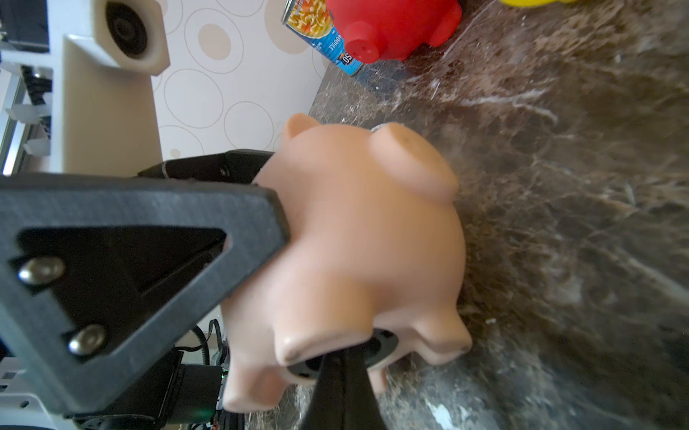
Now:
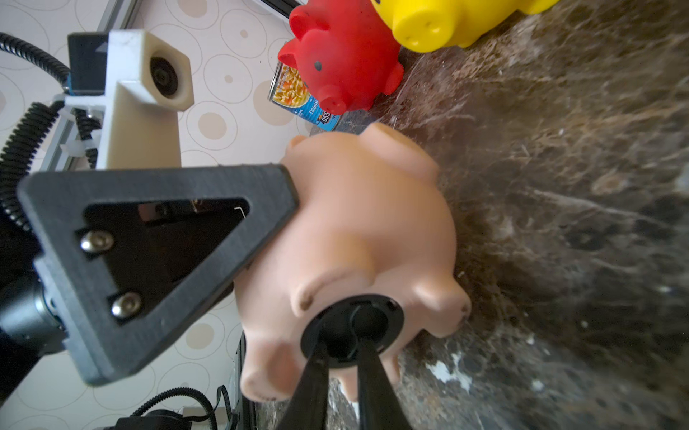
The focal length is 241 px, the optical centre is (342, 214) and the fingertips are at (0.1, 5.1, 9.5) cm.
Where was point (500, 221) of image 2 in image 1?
[563, 278]
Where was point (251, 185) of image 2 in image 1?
[230, 215]
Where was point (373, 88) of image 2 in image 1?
[415, 35]
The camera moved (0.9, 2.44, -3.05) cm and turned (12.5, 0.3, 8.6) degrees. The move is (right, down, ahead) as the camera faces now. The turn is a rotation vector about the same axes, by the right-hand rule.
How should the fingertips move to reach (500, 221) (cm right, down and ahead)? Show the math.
Match in image 1: (563, 278)
Lens distortion: small
Without the rotation = (563, 278) rotated by (-12.5, -0.3, -8.6) degrees = (588, 300)
Disparity in x = 588 - 500 = 88 px
Pixels from centre = 588 - 342 = 246 px
Depth = (focal length * move right - pixels from centre * move ahead) / disparity = (241 * 0.9 - 246 * (-3.05)) / 88 = (216.9 - (-750.3)) / 88 = 967.2 / 88 = 11.0 cm
Right of the camera = (x - centre x) * depth / focal length = (500 - 342) * 11.0 / 241 = 7.2 cm
Down from the camera = (y - centre y) * depth / focal length = (221 - 214) * 11.0 / 241 = 0.3 cm
Offset = (right, down, depth) - fingertips = (7.2, 0.3, 11.0) - (0.1, 5.1, 9.5) = (7.1, -4.8, 1.5) cm
Is that point where the fingertips would close? no
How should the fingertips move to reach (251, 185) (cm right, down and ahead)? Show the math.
Match in image 1: (230, 215)
Lens distortion: small
Without the rotation = (230, 215) rotated by (-12.5, -0.3, -8.6) degrees = (230, 286)
Disparity in y = 286 - 185 = 101 px
Pixels from centre = 286 - 214 = 72 px
Depth = (focal length * move down - pixels from centre * move ahead) / disparity = (241 * 2.44 - 72 * (-3.05)) / 101 = (588.04 - (-219.6)) / 101 = 807.64 / 101 = 8.0 cm
Right of the camera = (x - centre x) * depth / focal length = (251 - 342) * 8.0 / 241 = -3.0 cm
Down from the camera = (y - centre y) * depth / focal length = (185 - 214) * 8.0 / 241 = -1.0 cm
Offset = (right, down, depth) - fingertips = (-3.0, -1.0, 8.0) - (0.1, 5.1, 9.5) = (-3.1, -6.1, -1.5) cm
Is that point where the fingertips would close? no
